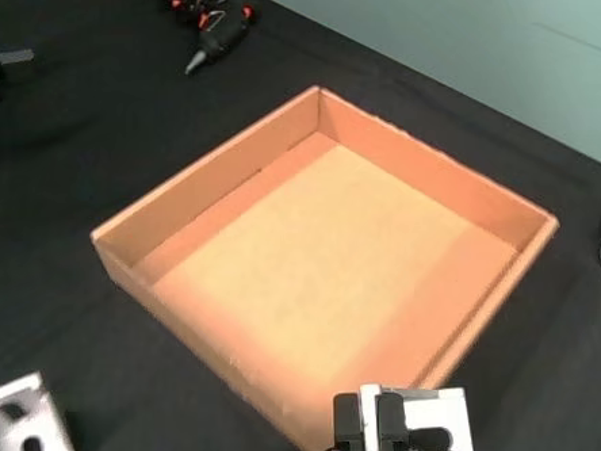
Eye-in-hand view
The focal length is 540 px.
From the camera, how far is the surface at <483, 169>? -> About 412 millimetres
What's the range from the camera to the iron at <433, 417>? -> About 153 millimetres
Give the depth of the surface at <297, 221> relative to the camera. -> About 371 millimetres
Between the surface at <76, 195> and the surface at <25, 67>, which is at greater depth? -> The surface at <76, 195>
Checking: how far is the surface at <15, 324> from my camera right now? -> About 318 millimetres
